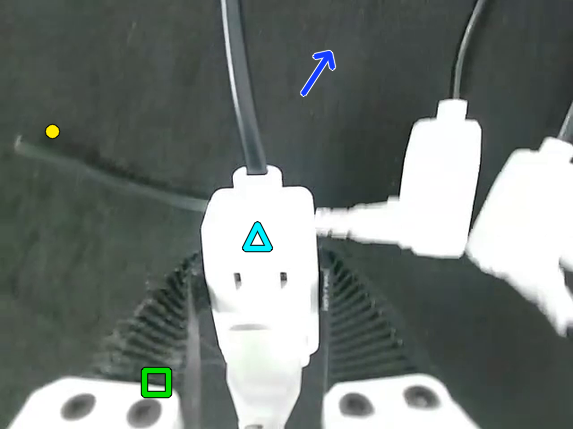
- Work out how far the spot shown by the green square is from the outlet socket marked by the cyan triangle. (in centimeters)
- Best guess: 4.1 cm.
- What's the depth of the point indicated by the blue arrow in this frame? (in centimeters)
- It's 16.8 cm away.
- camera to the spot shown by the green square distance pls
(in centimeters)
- Depth: 8.2 cm.
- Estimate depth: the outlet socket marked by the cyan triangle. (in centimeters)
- Around 10.5 cm.
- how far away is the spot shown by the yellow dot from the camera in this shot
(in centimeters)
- Close to 17.4 cm.
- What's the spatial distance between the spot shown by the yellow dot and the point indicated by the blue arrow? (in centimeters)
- They're about 12.1 cm apart.
